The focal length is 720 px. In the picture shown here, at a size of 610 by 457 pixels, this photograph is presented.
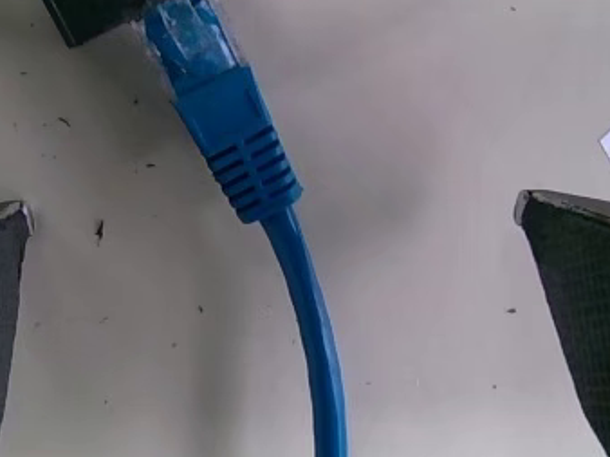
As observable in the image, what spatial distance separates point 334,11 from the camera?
0.354 feet

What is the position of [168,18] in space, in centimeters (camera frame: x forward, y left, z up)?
(8.7, 1.7, 2.6)

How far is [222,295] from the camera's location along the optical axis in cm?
11.0

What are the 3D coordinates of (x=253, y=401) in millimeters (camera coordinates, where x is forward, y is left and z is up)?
(115, 8, -27)

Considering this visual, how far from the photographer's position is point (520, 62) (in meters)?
0.120

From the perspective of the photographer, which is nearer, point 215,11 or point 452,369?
point 215,11

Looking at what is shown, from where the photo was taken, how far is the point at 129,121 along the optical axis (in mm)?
99

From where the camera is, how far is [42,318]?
0.338ft

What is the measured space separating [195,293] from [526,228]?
1.93 inches

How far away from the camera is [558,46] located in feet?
0.397

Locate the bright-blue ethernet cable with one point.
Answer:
[269, 210]

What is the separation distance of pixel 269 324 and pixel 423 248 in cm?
2.9

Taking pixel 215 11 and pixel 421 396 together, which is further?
pixel 421 396

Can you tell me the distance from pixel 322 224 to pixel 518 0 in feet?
0.156

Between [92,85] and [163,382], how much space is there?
47mm

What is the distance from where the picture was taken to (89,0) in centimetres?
7.6

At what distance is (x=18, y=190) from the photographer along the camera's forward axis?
0.097m
